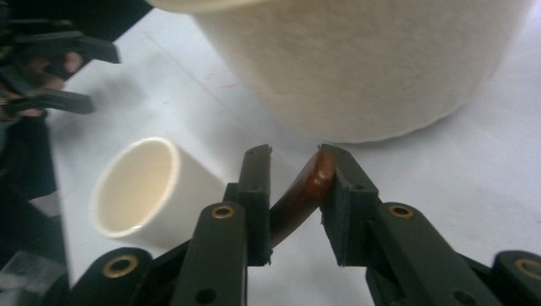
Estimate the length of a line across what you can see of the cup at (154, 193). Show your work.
Real size ≈ 5.6 cm
Edges: (120, 239), (186, 153)
Size in the image = sqrt((186 - 120)^2 + (239 - 153)^2) = 108 px
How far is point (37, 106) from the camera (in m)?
0.260
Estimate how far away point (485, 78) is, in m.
0.144
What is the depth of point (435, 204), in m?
0.153
